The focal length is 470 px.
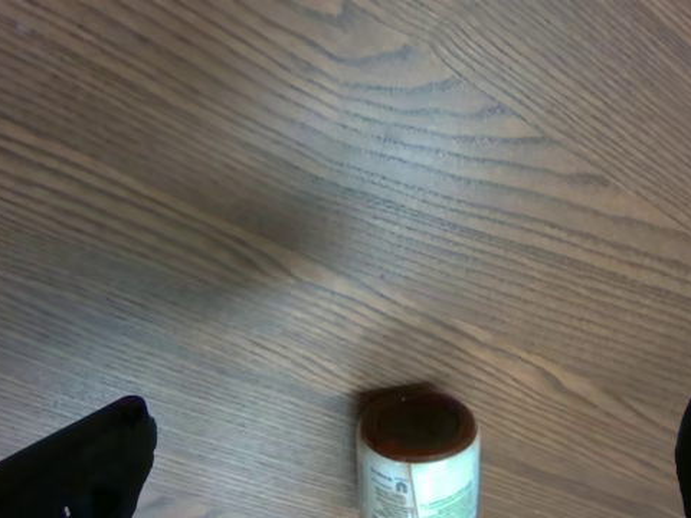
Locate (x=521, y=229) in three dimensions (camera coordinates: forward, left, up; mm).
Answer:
(273, -106, 18)

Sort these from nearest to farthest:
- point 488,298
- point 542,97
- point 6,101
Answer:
point 6,101
point 542,97
point 488,298

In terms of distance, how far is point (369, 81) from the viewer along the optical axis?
0.781ft

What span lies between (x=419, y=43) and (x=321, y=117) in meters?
0.063

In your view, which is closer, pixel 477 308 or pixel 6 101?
pixel 6 101

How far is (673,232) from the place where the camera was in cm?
29.3

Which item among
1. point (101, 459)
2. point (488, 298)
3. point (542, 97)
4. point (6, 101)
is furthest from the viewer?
point (488, 298)

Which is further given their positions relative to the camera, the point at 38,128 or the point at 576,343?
the point at 576,343

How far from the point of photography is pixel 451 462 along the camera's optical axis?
0.225 m

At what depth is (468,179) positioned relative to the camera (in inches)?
10.23

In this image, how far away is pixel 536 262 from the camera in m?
0.280

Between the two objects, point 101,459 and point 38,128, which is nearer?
point 101,459

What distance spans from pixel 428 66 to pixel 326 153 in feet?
0.230

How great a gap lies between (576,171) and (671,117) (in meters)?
0.073

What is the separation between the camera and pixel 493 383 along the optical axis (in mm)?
296

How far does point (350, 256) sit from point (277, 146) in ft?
0.229

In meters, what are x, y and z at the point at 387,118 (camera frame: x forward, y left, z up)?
(0.244, -0.023, 0.074)

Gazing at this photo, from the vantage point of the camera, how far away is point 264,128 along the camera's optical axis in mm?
236

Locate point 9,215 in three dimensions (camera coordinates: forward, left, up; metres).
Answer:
(0.228, 0.154, 0.020)

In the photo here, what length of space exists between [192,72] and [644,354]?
0.335 m

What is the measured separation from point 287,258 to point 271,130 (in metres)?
0.066

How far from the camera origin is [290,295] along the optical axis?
0.851 feet

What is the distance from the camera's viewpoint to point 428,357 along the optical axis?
11.17 inches
